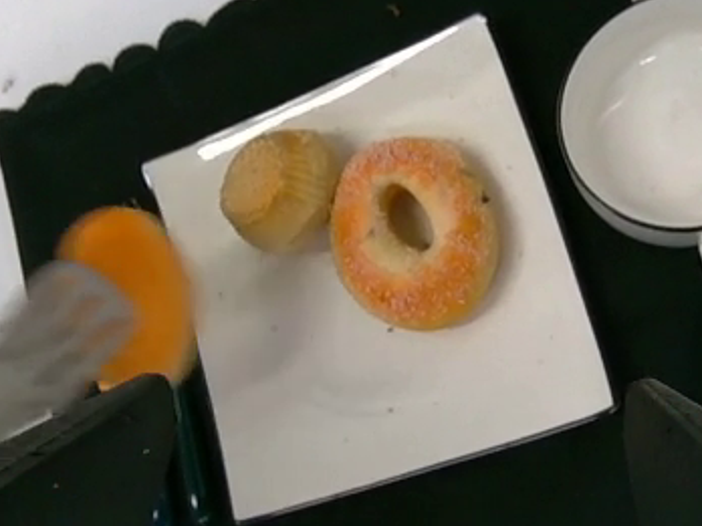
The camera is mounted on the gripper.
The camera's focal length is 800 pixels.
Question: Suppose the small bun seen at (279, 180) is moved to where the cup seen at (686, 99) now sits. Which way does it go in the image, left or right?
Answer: right

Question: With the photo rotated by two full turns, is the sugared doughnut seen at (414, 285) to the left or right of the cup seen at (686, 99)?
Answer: left

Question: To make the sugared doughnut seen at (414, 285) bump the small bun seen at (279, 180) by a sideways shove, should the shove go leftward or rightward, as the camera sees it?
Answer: leftward

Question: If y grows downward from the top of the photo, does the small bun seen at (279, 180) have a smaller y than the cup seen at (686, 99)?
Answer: no

